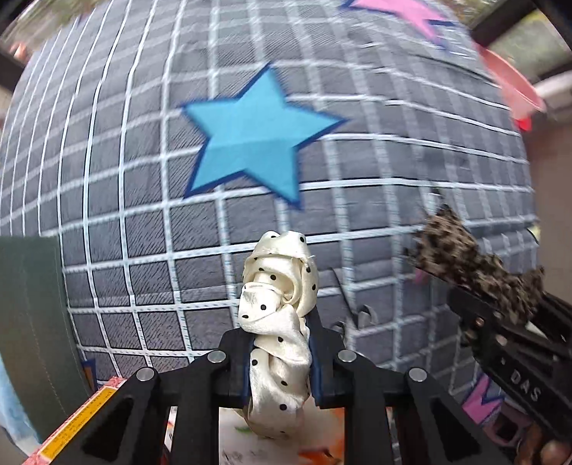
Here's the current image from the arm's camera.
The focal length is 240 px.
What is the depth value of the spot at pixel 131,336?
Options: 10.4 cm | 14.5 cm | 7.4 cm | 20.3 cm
14.5 cm
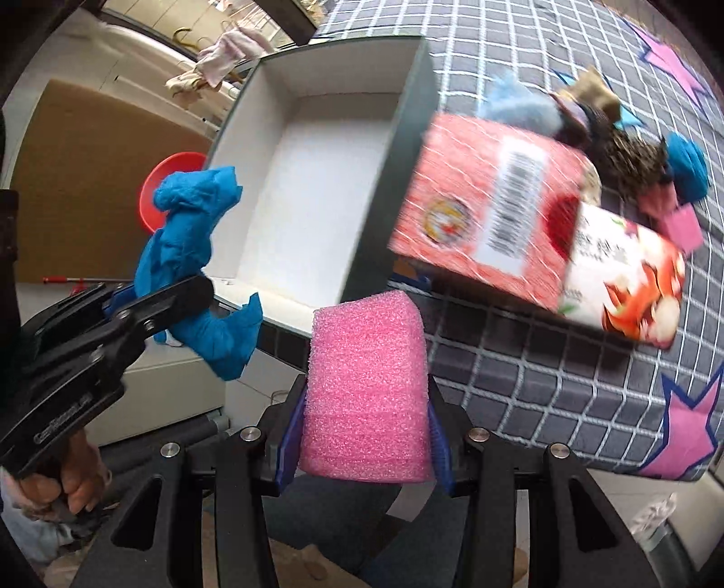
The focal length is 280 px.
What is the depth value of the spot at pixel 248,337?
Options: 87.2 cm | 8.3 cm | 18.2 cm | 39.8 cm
18.2 cm
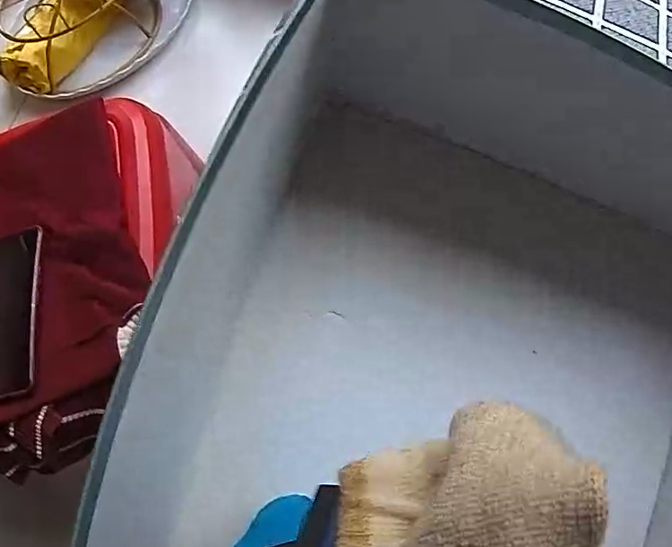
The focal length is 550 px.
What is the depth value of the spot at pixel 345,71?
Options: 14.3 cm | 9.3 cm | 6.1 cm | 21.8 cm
21.8 cm
